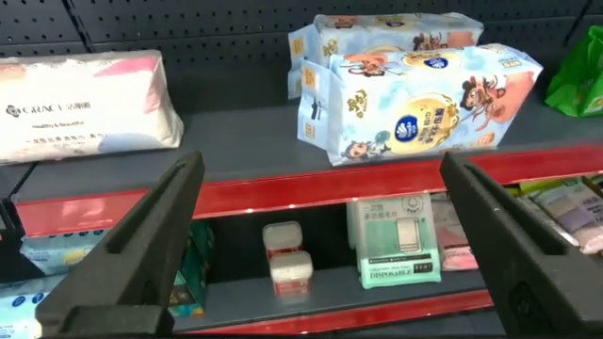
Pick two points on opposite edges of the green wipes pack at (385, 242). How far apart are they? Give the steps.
True size ~ 17.9 cm
Opposite edges: (357, 246), (435, 237)
Size in the image = sqrt((435 - 357)**2 + (246 - 237)**2) = 79 px
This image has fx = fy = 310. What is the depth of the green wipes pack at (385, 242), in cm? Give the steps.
Distance from the camera = focal length * true size / size in the image = 310 * 17.9 / 79 = 70.2 cm
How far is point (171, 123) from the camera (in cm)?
36.1
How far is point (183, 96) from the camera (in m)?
0.46
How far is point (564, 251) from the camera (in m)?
0.08
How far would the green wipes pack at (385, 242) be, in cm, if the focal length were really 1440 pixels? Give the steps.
Distance from the camera = focal length * true size / size in the image = 1440 * 17.9 / 79 = 326.3 cm
